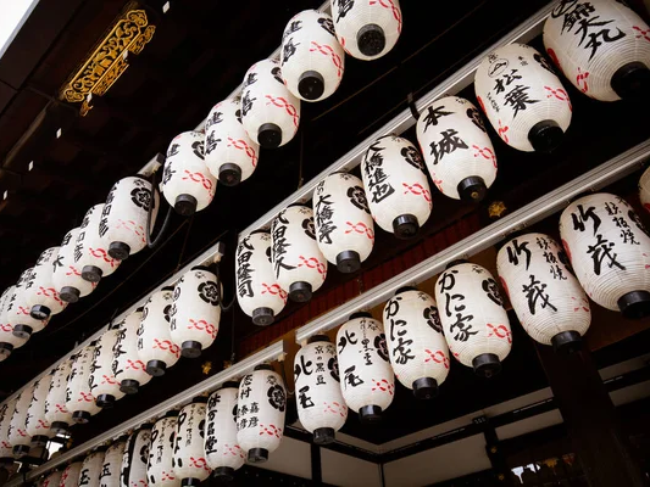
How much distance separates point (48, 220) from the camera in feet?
21.4

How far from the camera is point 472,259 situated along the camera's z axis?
4103mm

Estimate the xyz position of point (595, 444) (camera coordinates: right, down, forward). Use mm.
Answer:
(1613, 1203, 2862)

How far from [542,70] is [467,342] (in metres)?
1.65

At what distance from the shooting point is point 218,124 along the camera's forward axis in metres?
3.92

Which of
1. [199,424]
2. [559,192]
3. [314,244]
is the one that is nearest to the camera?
[559,192]

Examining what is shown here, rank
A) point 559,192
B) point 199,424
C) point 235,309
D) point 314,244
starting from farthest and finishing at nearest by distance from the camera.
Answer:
point 235,309, point 199,424, point 314,244, point 559,192

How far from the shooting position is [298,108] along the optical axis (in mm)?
3628

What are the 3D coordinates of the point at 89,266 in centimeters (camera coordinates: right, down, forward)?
(-227, 22, 461)

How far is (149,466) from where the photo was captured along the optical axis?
464 cm

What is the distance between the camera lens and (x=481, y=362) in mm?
2744

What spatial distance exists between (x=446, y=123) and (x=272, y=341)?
3248 millimetres

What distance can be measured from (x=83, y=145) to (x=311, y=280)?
3544 mm

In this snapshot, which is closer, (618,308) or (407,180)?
(618,308)

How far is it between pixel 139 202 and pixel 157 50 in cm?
147

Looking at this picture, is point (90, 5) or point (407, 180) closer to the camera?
point (407, 180)

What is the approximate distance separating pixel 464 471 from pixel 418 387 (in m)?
4.49

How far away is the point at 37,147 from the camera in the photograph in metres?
5.37

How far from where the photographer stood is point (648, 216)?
3.29 meters

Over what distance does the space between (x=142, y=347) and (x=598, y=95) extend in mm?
4060

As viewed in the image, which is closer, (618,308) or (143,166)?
(618,308)

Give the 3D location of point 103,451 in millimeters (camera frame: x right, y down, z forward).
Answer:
(-2714, 2541, 5845)

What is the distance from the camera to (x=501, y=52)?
9.97 ft
